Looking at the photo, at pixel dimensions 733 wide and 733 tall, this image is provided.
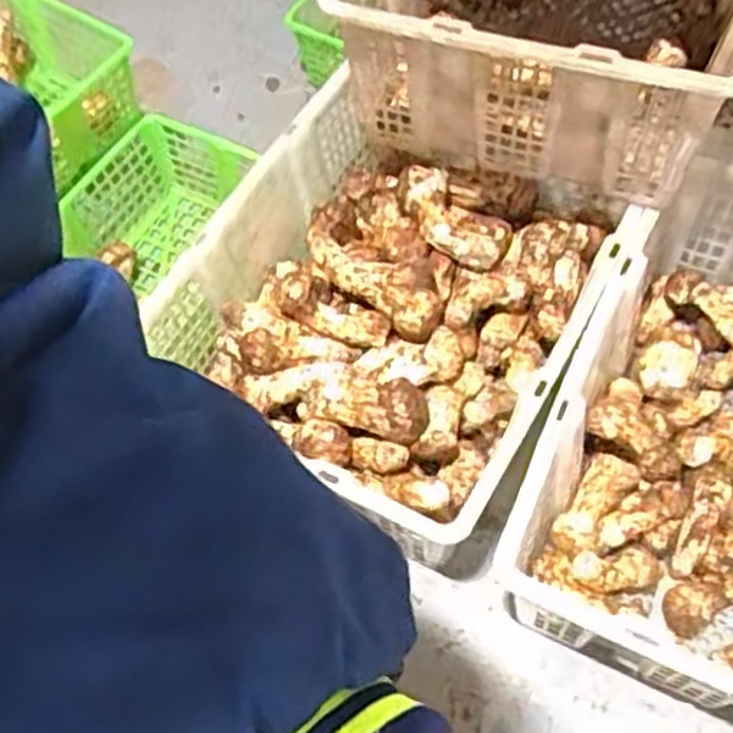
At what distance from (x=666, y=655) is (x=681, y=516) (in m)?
0.185

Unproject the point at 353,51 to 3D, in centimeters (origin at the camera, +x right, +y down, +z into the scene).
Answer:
(-1.1, -27.1, 76.2)

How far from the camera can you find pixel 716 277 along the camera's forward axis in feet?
2.961

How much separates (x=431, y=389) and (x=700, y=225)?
339mm

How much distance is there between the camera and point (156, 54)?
4.117 feet

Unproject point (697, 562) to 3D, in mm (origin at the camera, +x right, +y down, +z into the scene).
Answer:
(289, 172, 743)

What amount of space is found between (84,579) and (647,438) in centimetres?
64.1

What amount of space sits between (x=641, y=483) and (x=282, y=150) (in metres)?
0.474

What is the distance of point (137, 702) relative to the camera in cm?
20.4

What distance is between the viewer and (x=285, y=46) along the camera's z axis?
113.7 cm

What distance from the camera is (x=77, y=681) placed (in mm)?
209

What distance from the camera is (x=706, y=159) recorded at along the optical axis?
2.734 feet

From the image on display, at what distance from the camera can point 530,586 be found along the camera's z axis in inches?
24.72

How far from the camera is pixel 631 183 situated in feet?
2.581

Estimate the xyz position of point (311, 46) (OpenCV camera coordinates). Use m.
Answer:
(-0.067, -0.392, 1.087)

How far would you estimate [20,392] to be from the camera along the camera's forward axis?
9.32 inches

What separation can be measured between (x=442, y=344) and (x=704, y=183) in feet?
1.027

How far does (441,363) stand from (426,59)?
258 mm
